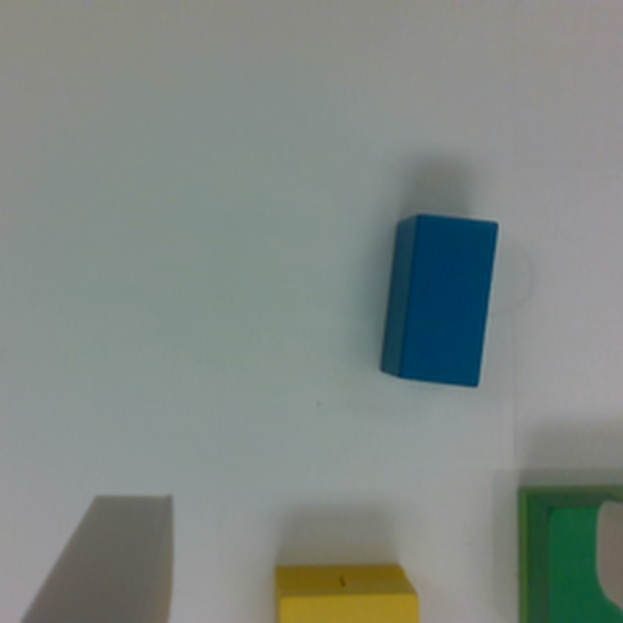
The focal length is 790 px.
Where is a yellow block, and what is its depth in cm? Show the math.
Location: (312, 593)
Edges: (276, 594), (414, 594)
Size in the image = 414 − 276 = 138 px
True size ≈ 4.9 cm
Depth = focal length × true size ÷ size in the image = 790 × 4.9 ÷ 138 = 28.1 cm
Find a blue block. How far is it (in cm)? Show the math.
Location: (442, 266)
Edges: (428, 381), (449, 219)
Size in the image = √((449 − 428)² + (381 − 219)²) = 163 px
True size ≈ 5.9 cm
Depth = focal length × true size ÷ size in the image = 790 × 5.9 ÷ 163 = 28.6 cm
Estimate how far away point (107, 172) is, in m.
0.314
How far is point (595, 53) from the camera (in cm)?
31.1
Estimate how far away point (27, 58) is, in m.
0.313
